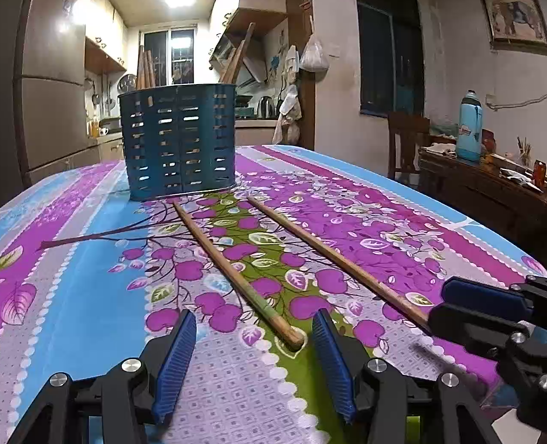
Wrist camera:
What's the distance to the spot at pixel [217, 279] from the camera position? Report lengths in cm. No need to be exact. Format: JSON
Answer: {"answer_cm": 16}
What distance separates the spot at pixel [244, 80] from the camera? Report lengths in cm. No need to be exact. Format: JSON
Answer: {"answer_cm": 241}
Distance from the spot at pixel [125, 241] to the spot at pixel [244, 80]? Report lengths in cm. No need to be exact. Format: JSON
Answer: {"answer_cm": 266}
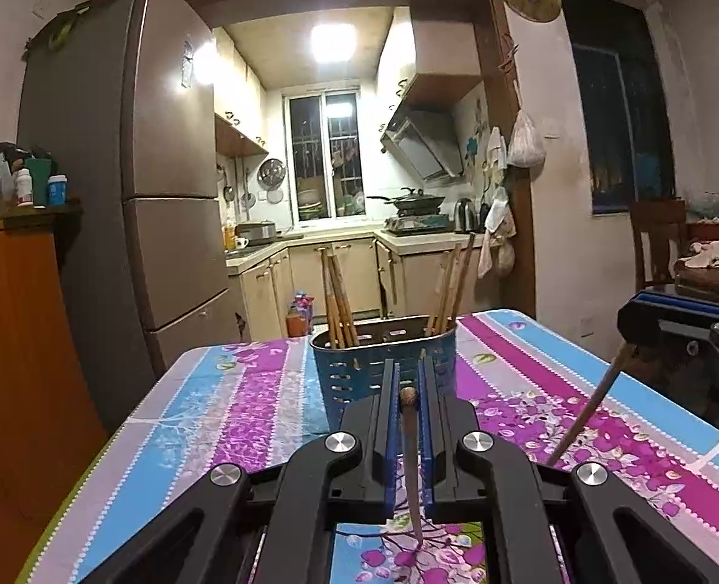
What's the distance to the spot at pixel [644, 392] from the camera position? Report lengths in cm. No need to be exact. Format: JSON
Answer: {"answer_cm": 39}
What distance separates the spot at pixel [659, 153] from the camera? Report lengths in cm. No need to be exact. Format: JSON
Answer: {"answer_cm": 159}
Distance from the spot at pixel [465, 63] to the spot at pixel [317, 60]? Report lengths in cm. No need to be exact. Format: JSON
Answer: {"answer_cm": 166}
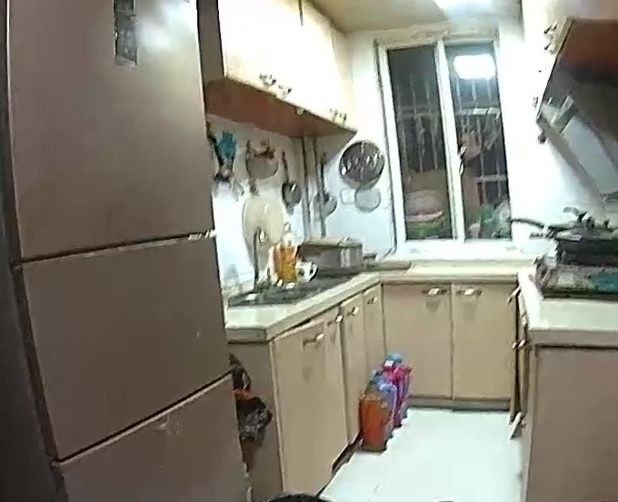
What's the distance to the spot at pixel [544, 118] from the camera position? Report lengths in cm. No need to be exact. Format: JSON
Answer: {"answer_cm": 282}
What distance separates the spot at pixel [613, 297] from the camera? Report lengths in cm. No need to be exact. Format: JSON
Answer: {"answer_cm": 186}
Distance from the spot at pixel [509, 251] to the spot at pixel [286, 79]? Report lengths in cm. No need to be exact. Format: JSON
Answer: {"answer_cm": 175}
